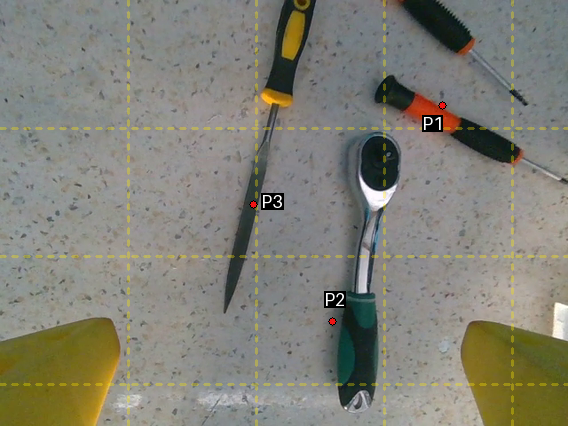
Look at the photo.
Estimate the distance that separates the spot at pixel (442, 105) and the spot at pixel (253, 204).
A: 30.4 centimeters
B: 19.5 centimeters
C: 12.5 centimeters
C
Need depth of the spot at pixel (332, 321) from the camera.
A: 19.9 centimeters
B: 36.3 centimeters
A
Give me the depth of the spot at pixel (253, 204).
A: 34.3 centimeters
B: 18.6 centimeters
B
